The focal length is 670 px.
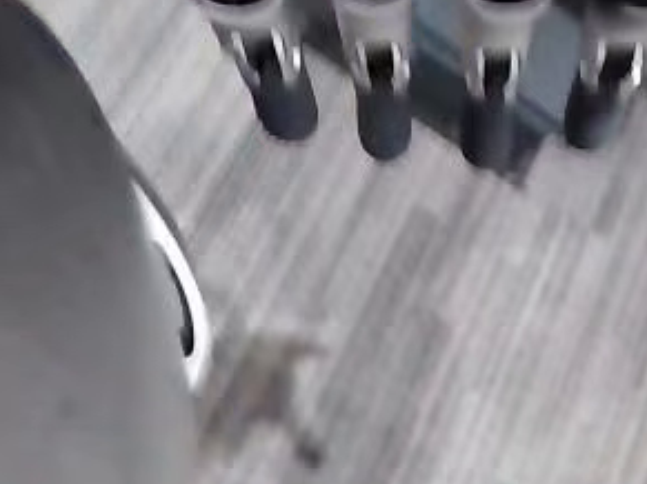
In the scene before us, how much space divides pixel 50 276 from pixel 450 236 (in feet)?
1.80

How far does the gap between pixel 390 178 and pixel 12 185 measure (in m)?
0.53

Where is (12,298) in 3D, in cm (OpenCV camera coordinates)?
(-5.7, 1.1, 14.3)

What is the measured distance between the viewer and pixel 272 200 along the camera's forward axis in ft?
2.09

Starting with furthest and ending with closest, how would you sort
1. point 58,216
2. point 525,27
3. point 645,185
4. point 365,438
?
point 645,185 → point 365,438 → point 58,216 → point 525,27

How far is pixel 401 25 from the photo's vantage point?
0.442ft

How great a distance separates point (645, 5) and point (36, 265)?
0.12 m

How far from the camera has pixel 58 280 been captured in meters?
0.15

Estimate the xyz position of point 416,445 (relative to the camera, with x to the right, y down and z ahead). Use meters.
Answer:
(0.087, 0.192, 0.623)

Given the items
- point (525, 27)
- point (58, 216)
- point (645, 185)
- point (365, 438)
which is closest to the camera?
point (525, 27)

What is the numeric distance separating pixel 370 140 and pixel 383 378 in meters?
0.48

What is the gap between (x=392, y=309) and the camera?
25.35 inches

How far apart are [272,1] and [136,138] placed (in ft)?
1.73

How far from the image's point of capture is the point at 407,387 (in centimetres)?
63.1

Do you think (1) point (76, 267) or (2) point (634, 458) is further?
(2) point (634, 458)

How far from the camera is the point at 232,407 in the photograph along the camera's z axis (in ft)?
1.96

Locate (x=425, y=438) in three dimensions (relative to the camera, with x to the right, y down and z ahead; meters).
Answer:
(0.096, 0.187, 0.625)

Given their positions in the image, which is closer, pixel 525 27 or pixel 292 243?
pixel 525 27

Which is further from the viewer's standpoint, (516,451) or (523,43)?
(516,451)

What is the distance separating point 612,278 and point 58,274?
0.66m

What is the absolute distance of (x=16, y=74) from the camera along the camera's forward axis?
165 mm

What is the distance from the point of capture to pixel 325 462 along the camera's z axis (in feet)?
1.98

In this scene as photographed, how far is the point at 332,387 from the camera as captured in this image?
61.8 cm
